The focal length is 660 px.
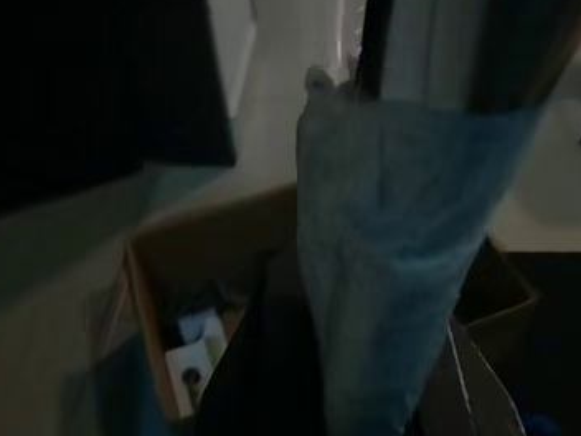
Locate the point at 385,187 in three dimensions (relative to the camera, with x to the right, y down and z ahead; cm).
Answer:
(0.9, -0.3, 6.3)

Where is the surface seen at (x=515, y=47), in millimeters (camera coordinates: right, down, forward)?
(18, -14, 54)

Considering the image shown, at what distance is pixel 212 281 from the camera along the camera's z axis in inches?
33.99

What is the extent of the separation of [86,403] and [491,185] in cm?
84.1

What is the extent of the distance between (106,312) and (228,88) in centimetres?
37.1

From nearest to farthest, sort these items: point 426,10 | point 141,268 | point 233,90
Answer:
point 426,10
point 141,268
point 233,90

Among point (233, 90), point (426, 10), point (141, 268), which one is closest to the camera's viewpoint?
point (426, 10)

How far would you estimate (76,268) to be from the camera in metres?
0.95

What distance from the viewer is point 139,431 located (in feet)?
2.63

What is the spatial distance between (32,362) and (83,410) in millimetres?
102

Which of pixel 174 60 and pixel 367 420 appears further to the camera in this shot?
pixel 174 60

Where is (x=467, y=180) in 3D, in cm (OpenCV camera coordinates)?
(1.6, -0.3, 6.1)

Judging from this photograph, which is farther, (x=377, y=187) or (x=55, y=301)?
(x=55, y=301)

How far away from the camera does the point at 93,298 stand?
36.07 inches

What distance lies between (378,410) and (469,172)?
0.96 inches

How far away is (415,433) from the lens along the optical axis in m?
0.07

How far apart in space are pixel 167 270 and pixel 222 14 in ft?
1.27

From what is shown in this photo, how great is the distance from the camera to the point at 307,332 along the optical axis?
2.79 inches

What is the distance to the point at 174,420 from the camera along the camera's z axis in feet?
2.15

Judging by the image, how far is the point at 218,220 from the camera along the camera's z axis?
0.81 meters

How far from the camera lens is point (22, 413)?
0.82 meters

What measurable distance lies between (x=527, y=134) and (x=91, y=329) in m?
0.89

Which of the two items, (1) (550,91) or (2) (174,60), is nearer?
(1) (550,91)
